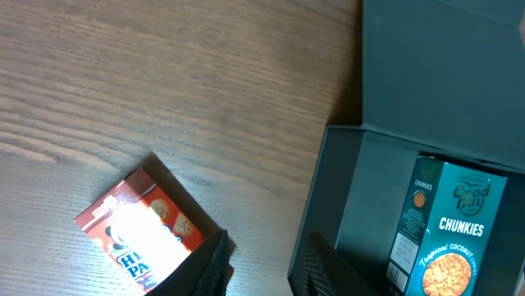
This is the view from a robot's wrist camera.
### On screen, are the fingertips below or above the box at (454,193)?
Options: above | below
below

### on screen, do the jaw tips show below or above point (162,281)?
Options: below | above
above

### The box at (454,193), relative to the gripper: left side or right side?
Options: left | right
right

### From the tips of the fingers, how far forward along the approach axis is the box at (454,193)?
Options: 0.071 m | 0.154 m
0.154 m

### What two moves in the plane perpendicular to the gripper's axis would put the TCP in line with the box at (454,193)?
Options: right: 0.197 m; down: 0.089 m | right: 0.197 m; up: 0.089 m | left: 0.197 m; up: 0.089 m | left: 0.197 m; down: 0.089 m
right: 0.197 m; down: 0.089 m

